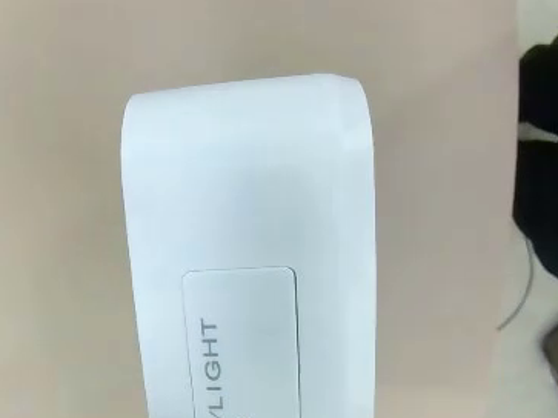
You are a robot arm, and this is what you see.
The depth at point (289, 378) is 0.097 m.
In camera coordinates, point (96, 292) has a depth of 0.399 m.
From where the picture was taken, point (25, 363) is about 0.402 m away.
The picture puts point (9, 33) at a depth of 0.358 m.
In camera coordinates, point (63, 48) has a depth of 0.365 m.
